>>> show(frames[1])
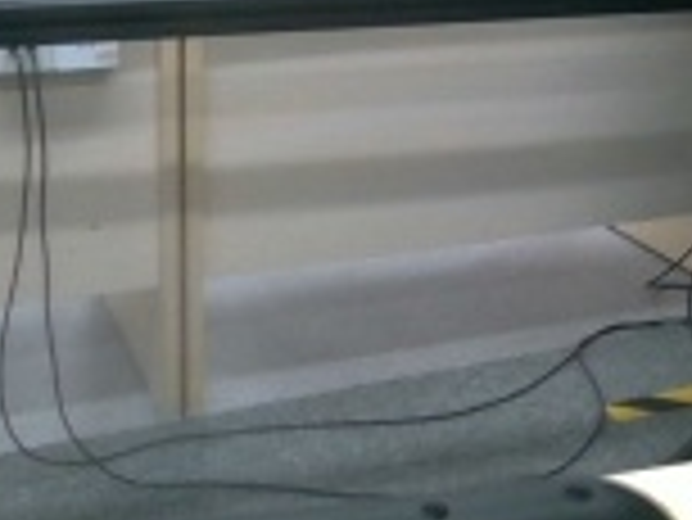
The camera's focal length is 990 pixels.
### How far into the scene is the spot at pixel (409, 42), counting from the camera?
The spot at pixel (409, 42) lies at roughly 1.5 meters from the camera.

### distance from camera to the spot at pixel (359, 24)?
Along the camera's viewing axis, the spot at pixel (359, 24) is 1.0 meters out.

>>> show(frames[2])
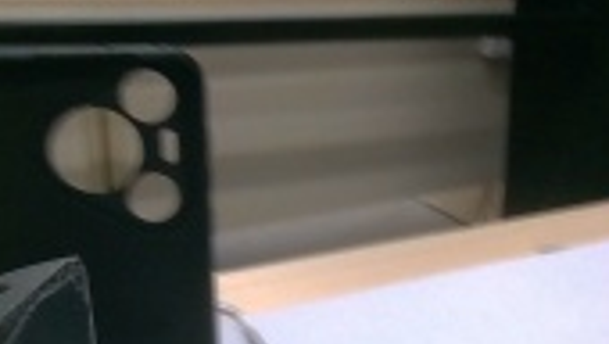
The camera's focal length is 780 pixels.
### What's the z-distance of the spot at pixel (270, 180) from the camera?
From the lens, the spot at pixel (270, 180) is about 1.7 meters away.

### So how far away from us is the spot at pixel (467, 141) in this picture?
The spot at pixel (467, 141) sits 2.0 meters from the camera.

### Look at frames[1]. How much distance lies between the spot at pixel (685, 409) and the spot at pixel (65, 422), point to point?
Between the spot at pixel (685, 409) and the spot at pixel (65, 422), the distance is 1.0 meters.

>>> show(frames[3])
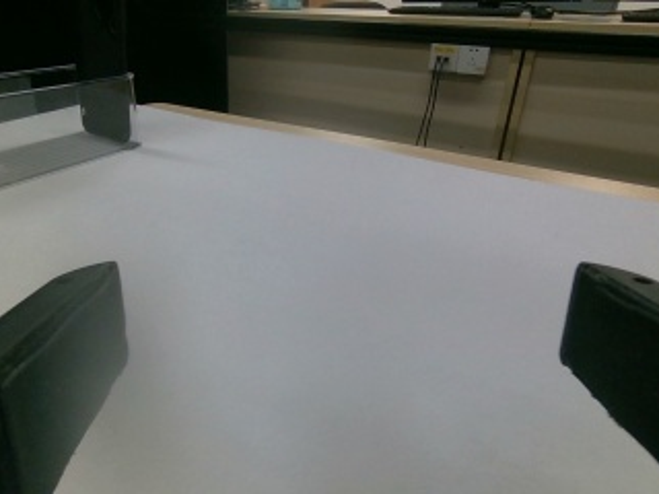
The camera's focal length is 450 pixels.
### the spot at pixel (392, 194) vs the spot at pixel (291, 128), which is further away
When the spot at pixel (392, 194) and the spot at pixel (291, 128) are compared by camera distance, the farther is the spot at pixel (291, 128).

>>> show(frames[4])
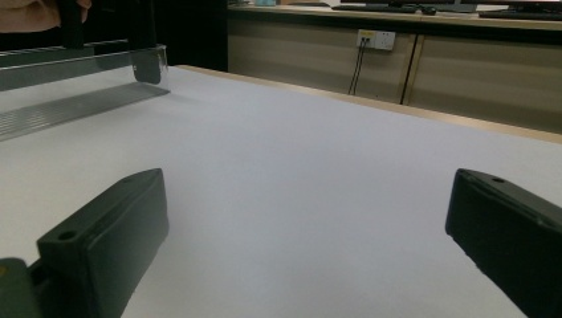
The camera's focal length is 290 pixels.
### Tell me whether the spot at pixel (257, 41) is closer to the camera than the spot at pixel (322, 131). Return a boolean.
false

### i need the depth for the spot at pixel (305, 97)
In this image, the depth of the spot at pixel (305, 97) is roughly 0.5 meters.

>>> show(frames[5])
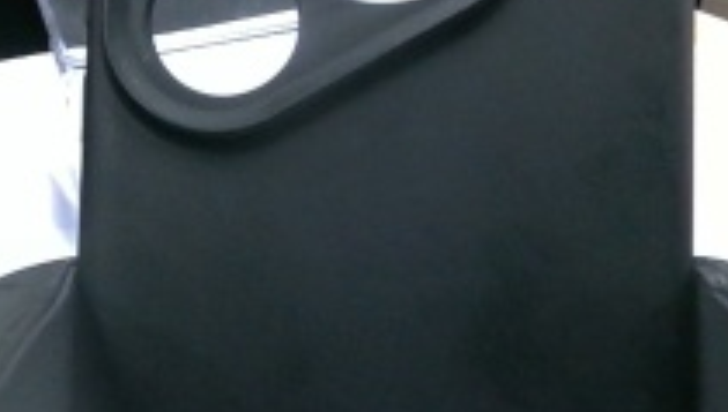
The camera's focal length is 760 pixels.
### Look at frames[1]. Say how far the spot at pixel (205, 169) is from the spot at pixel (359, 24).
Straight-line distance, the spot at pixel (205, 169) to the spot at pixel (359, 24): 0.5 meters.

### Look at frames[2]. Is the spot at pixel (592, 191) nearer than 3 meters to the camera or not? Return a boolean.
true

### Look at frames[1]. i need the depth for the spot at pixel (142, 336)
The distance from the camera to the spot at pixel (142, 336) is 1.6 meters.

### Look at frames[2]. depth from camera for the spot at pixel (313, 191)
As far as I can tell, the spot at pixel (313, 191) is 1.8 meters from the camera.

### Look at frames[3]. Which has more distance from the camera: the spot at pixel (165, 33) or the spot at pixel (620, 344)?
Between the spot at pixel (620, 344) and the spot at pixel (165, 33), the one lying at greater depth is the spot at pixel (165, 33).

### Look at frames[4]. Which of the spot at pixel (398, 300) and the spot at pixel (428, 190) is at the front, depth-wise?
Weighing the spot at pixel (398, 300) against the spot at pixel (428, 190) for camera distance, the nearer is the spot at pixel (398, 300).

